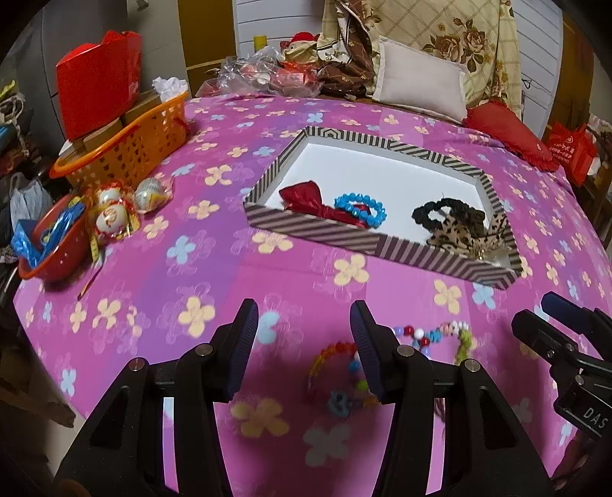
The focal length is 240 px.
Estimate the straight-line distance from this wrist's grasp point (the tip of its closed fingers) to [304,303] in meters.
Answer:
0.08

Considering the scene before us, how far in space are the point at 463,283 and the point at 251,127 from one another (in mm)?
500

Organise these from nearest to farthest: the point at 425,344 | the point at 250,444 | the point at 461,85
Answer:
the point at 250,444
the point at 425,344
the point at 461,85

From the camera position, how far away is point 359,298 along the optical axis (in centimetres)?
21.1

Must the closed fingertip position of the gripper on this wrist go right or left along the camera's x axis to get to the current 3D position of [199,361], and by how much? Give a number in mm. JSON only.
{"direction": "left", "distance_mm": 35}

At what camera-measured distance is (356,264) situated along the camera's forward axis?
235mm

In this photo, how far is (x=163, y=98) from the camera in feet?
1.11

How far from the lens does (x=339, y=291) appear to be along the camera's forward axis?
0.22 m

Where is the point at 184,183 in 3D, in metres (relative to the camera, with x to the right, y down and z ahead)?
(-0.189, -0.108, 0.335)

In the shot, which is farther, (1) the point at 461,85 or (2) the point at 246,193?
(1) the point at 461,85

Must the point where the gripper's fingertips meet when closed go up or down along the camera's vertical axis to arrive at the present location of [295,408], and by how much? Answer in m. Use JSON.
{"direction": "down", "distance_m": 0.085}

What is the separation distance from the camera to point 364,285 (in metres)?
0.22

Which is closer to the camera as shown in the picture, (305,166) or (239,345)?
(239,345)

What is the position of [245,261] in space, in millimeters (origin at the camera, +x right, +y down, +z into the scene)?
(-59, 11, 240)

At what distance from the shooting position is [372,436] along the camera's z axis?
0.13 meters

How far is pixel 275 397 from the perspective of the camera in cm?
15.6

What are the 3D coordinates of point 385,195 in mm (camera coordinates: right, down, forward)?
(113, -75, 303)

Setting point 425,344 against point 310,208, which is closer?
point 425,344

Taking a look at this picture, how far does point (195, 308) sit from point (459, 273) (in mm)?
273

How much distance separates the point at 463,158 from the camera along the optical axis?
0.41m

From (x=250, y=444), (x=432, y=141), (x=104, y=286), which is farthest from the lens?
(x=432, y=141)

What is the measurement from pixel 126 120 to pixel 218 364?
458 mm

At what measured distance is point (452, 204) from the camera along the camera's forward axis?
10.10 inches

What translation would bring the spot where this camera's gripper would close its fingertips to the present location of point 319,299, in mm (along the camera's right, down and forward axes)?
(16, 10, 81)

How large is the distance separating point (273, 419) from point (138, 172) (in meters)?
0.43

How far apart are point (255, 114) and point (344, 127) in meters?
0.24

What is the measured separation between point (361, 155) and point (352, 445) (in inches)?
15.52
